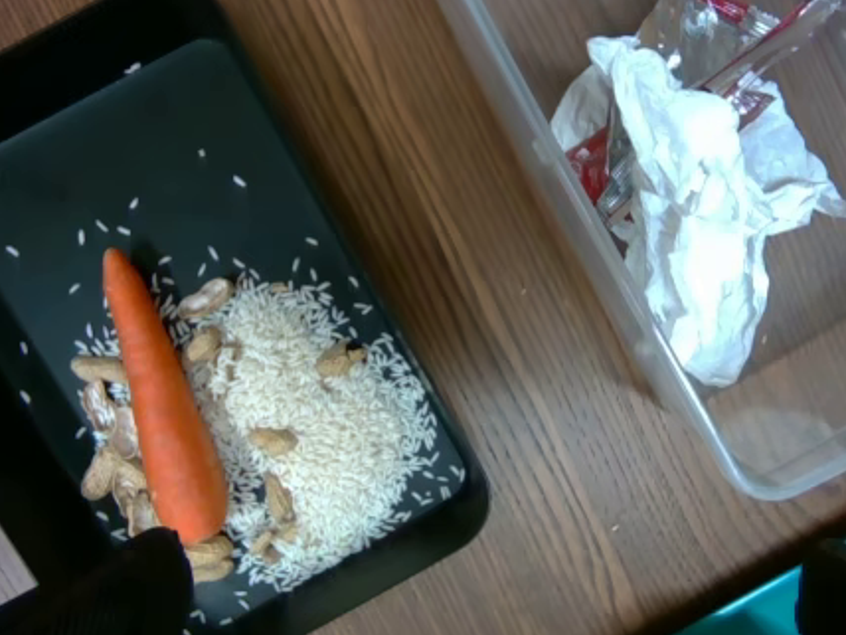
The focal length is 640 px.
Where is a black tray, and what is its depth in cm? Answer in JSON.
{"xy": [16, 157], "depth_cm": 29.1}
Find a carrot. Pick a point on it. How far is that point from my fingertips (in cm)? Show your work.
Where the fingertips would meet: pixel (491, 566), depth ≈ 9.5 cm
Carrot: pixel (174, 444), depth ≈ 28.1 cm
Forward = object depth - fingertip depth = 28.1 - 9.5 = 18.6 cm
Right of the fingertips ≈ -14.1 cm
Down from the fingertips ≈ 1.3 cm
Distance = √(forward² + right² + down²) = √(18.6² + (-14.1)² + 1.3²) = 23.4 cm
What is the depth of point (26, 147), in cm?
29.1
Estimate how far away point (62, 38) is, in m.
0.258
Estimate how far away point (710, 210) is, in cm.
25.4
